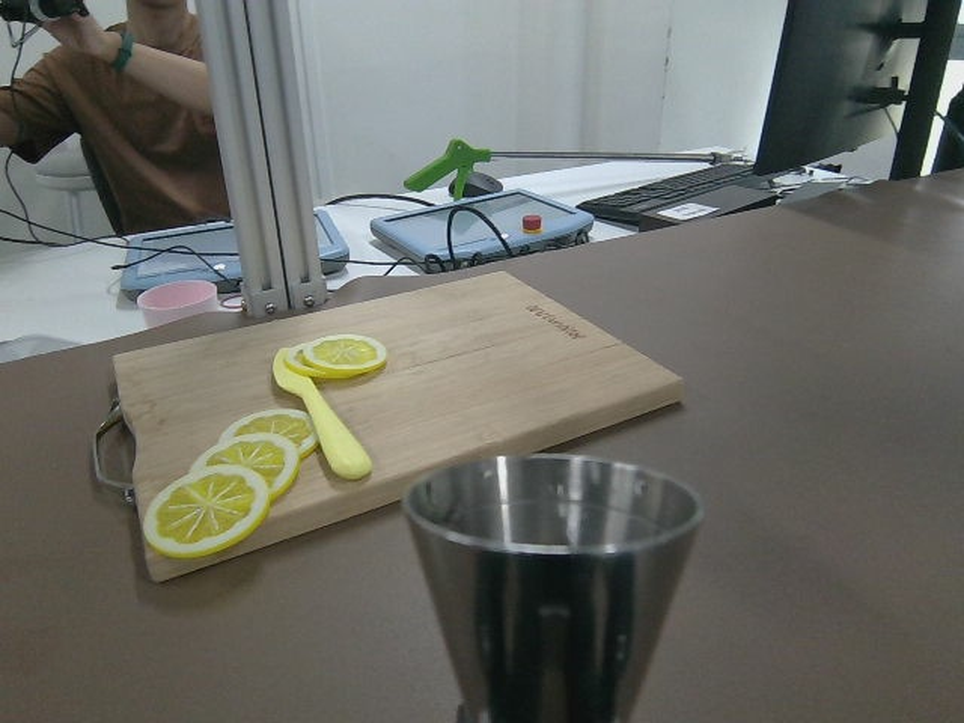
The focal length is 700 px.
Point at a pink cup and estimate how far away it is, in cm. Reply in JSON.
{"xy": [169, 302], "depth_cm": 72.9}
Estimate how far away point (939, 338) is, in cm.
54.3
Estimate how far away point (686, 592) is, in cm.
32.1
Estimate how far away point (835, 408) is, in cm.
45.6
